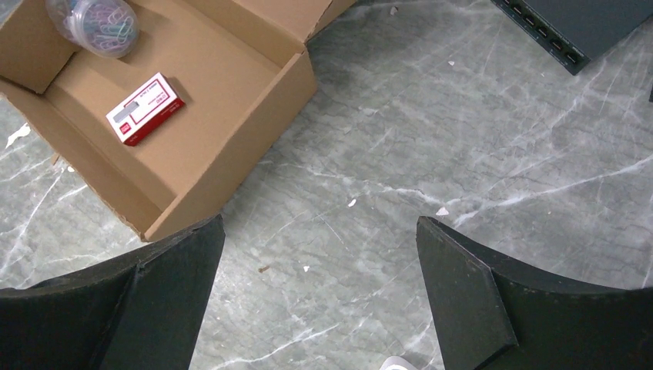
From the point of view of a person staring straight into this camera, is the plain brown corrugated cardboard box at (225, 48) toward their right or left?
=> Right
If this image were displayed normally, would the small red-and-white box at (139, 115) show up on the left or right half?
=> Left
